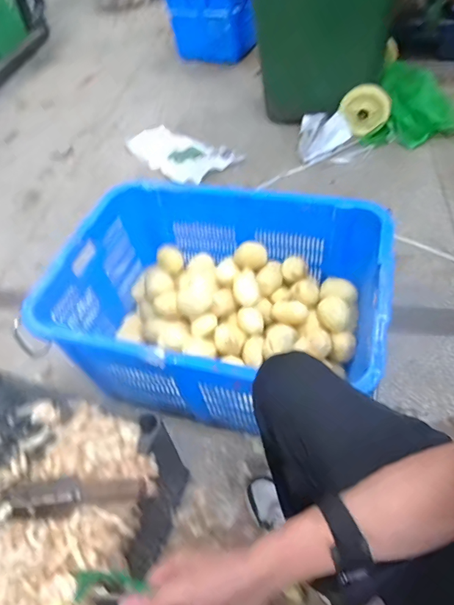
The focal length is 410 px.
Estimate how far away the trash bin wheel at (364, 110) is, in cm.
158.3
